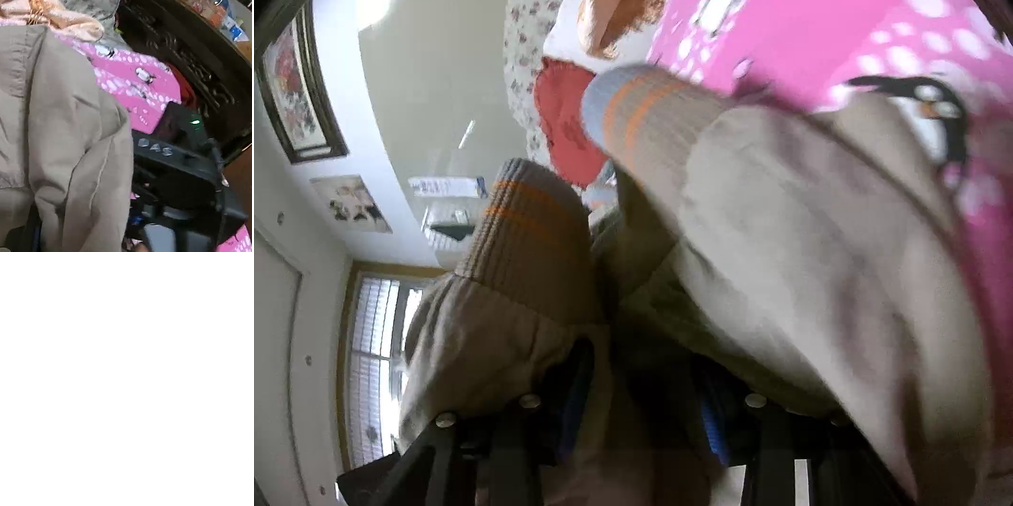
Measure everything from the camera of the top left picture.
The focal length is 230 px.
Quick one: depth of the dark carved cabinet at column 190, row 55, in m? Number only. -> 0.859
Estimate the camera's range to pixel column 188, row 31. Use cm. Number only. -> 85.1
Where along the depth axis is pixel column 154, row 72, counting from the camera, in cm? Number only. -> 58.0
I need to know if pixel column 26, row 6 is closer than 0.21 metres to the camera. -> No
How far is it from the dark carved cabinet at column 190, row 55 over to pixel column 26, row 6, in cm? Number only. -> 61.9
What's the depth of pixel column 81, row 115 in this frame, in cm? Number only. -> 12.2
